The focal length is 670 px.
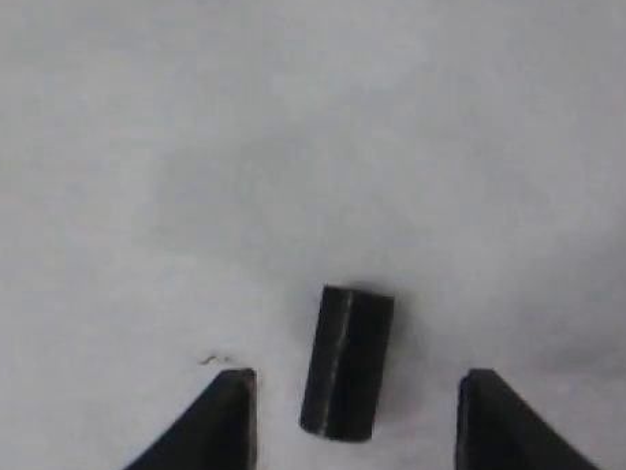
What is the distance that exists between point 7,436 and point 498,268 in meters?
0.14

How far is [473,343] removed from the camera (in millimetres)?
166

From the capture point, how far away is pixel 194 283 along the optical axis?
0.595ft

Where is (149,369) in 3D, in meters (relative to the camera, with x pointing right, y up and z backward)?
(-0.044, -0.036, -0.181)

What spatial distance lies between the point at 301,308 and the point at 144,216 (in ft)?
0.17

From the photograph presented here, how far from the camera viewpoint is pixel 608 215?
164mm

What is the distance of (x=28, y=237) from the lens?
192 mm

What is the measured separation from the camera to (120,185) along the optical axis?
7.42 inches

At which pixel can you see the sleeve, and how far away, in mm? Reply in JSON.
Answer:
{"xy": [347, 361], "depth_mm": 157}

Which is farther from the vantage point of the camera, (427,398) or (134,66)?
(134,66)

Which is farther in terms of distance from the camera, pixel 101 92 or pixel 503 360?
pixel 101 92

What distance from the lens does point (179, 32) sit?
0.624ft

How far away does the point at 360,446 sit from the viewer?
0.17 m

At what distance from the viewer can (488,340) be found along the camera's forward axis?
6.52 inches

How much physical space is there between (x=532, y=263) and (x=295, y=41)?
87mm

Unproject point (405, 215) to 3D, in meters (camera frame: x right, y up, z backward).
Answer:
(0.024, 0.005, -0.173)

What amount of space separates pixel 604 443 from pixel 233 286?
10.2cm
